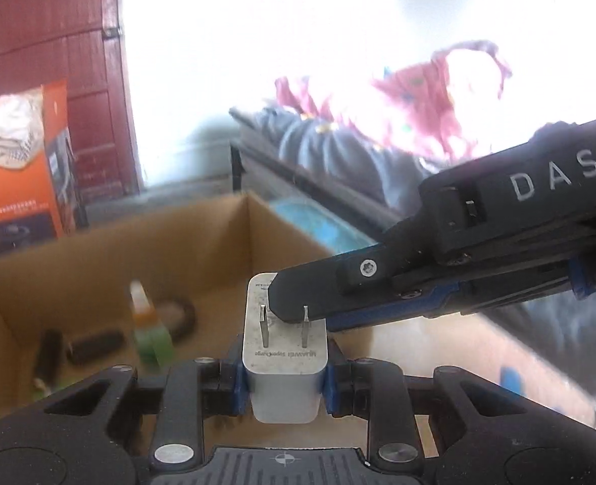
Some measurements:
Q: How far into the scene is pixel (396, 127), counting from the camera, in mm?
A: About 821 millimetres.
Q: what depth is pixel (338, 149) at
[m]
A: About 0.772 metres.
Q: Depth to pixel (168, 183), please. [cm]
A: About 204.0 centimetres.
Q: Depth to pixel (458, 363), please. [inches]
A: About 12.5 inches.
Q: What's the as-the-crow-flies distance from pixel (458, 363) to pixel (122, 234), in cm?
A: About 34.3 centimetres.
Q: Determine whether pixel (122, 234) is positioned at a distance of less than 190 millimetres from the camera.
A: No.
